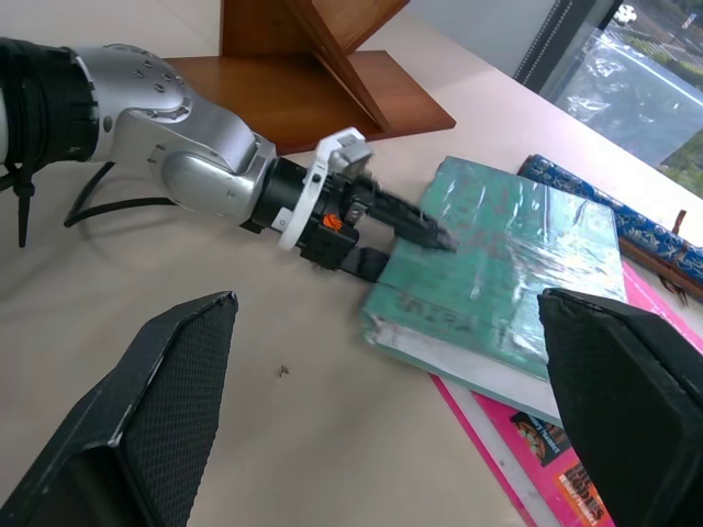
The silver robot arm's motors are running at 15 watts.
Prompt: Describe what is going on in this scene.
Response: A silver and black robot arm reaches across a pale table, with its gripper at a plastic-wrapped green book. The book lies on top of a bright pink item, and a blue patterned item sits beside it. A brown wooden object stands at the back, and two dark gripper fingers show in the foreground.

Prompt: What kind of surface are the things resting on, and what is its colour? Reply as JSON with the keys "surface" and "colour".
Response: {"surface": "tabletop", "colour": "cream"}

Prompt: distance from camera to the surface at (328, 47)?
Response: About 363mm

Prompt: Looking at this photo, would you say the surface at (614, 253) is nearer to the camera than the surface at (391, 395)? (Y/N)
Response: N

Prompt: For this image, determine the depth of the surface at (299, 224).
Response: About 264mm

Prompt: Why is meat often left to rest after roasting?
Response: Resting lets the juices settle back through the meat, so less runs out when it is cut.

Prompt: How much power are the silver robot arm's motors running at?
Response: The silver robot arm's motors are running at 15 watts.

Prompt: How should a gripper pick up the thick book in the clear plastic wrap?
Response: Firmly by its edges, without tearing the wrap.

